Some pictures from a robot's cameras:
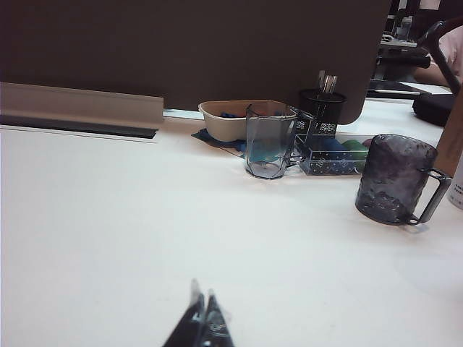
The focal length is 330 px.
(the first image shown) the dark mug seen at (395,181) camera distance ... 40 centimetres
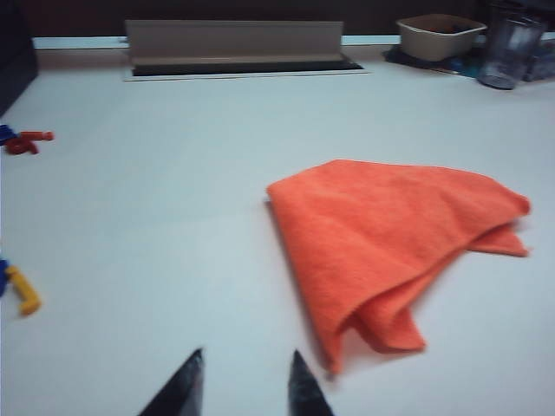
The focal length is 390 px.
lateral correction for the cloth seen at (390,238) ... right
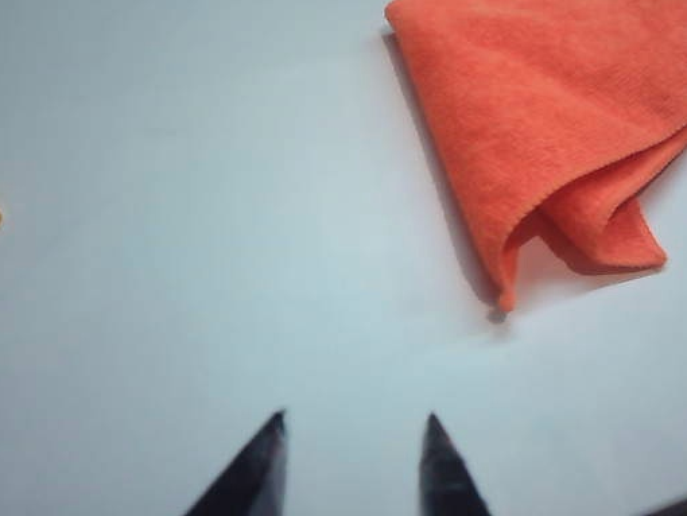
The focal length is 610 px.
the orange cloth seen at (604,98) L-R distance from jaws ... 8 centimetres to the right
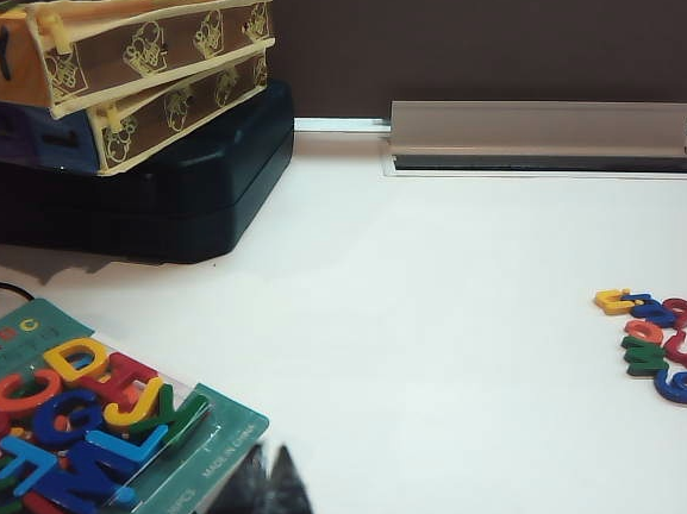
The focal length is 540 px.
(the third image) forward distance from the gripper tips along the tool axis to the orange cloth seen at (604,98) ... 17 centimetres
